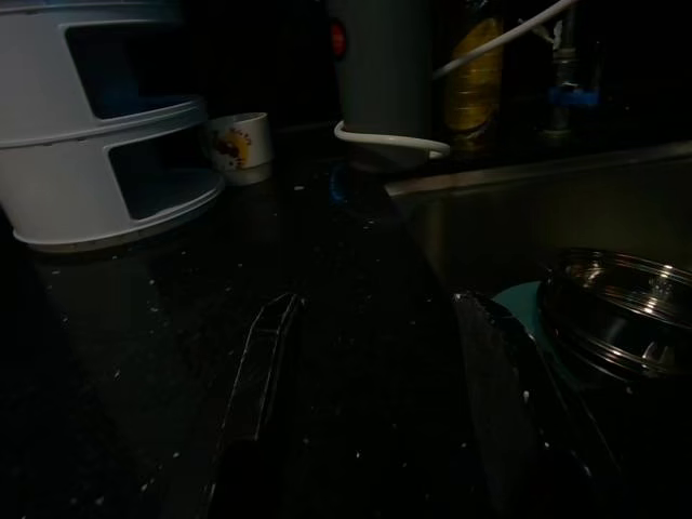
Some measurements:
measured depth of the steel bowl seen at (622, 315): 34.2 centimeters
measured depth of the spot at pixel (42, 289): 35.2 centimeters
measured depth of the spot at pixel (507, 358): 7.8 centimeters
measured depth of the spot at pixel (452, 210): 51.5 centimeters
measured depth of the spot at pixel (537, 195): 53.0 centimeters
measured depth of the spot at pixel (70, 227): 40.6 centimeters
